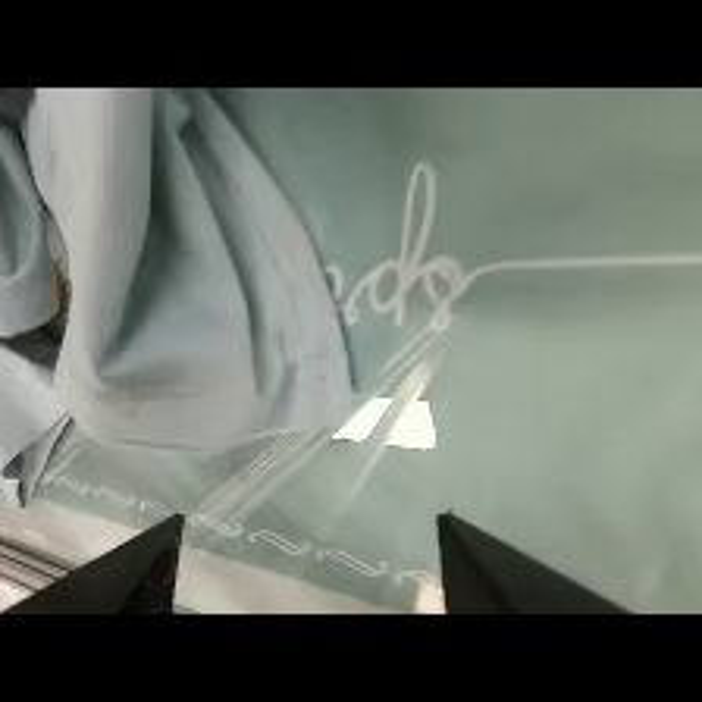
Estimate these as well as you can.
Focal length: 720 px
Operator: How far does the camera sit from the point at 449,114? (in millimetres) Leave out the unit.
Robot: 166
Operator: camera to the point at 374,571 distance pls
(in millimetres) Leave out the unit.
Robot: 267
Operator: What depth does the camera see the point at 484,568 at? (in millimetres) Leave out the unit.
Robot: 160
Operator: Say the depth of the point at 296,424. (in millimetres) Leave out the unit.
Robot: 235
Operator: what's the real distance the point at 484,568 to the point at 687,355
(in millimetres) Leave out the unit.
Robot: 66
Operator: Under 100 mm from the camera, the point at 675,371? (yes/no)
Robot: no
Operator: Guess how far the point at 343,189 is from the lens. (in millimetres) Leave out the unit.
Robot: 192
